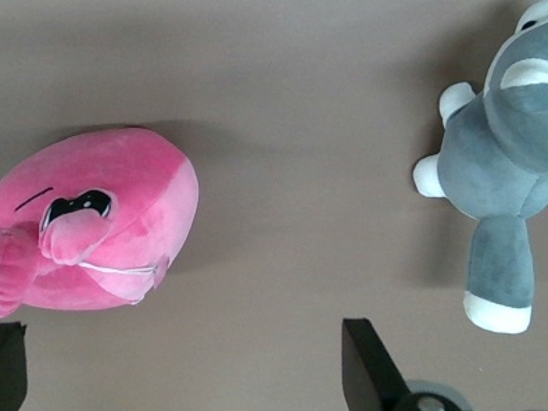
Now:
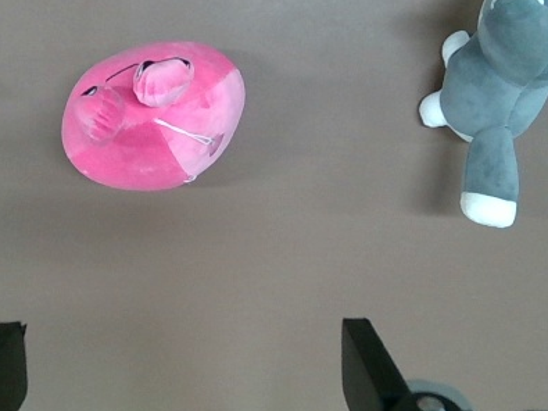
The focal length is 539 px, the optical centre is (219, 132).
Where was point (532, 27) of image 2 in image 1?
out of view
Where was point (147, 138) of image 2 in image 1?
[73, 280]
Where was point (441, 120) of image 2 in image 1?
[440, 192]
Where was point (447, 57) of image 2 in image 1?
[446, 116]
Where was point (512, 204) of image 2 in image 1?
[526, 310]
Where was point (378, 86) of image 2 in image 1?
[362, 151]
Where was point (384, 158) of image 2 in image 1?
[374, 230]
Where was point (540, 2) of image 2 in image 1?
out of view
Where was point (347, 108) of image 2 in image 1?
[327, 178]
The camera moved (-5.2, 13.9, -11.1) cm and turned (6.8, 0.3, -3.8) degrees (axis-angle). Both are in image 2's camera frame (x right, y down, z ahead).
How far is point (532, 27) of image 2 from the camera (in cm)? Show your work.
Match in image 1: out of view, so can't triangulate
Estimated depth ≈ 46.2 cm
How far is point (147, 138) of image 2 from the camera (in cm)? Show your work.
Match in image 1: (73, 280)
Lens distortion: small
Without the rotation = (73, 280) rotated by (-6.8, -0.3, 3.8) degrees = (52, 341)
Disparity in y = 341 - 138 = 203 px
Pixels from centre = 341 - 132 = 209 px
Depth = (focal length * move down - pixels from centre * move ahead) / disparity = (539 * 13.9 - 209 * (-11.1)) / 203 = (7492.1 - (-2319.9)) / 203 = 9812 / 203 = 48.3 cm
